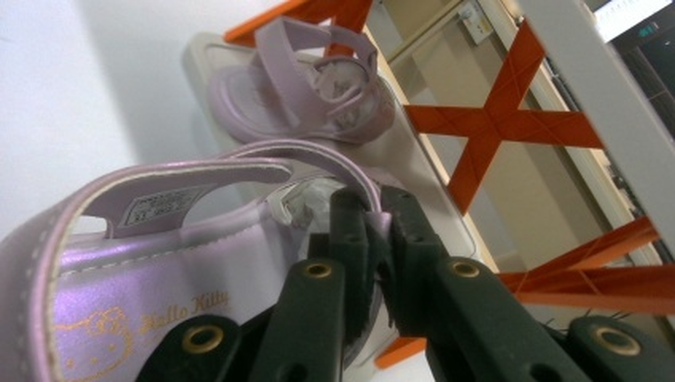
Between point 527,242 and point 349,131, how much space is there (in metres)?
1.496

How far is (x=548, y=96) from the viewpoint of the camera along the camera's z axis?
1.443 metres

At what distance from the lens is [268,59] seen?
17.9 centimetres

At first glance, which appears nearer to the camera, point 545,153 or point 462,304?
point 462,304

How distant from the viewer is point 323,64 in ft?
0.890

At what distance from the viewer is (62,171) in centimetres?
14.7

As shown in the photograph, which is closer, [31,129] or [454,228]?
[31,129]

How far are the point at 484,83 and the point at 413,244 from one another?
1661 mm

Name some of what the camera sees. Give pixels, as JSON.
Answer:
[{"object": "lilac sandal", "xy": [120, 263]}]

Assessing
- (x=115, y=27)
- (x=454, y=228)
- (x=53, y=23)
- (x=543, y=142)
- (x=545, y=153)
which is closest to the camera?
(x=53, y=23)

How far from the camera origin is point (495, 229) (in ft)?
5.226

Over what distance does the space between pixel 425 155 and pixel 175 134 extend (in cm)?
27.9

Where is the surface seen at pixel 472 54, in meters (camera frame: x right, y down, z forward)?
(0.609, -0.614, 1.553)

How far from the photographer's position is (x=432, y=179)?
380mm

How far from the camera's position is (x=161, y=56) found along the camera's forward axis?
0.689 feet

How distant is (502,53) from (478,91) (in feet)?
0.583

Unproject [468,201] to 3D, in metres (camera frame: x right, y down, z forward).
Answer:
(0.145, 0.011, 0.381)

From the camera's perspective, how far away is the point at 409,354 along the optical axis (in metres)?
0.202
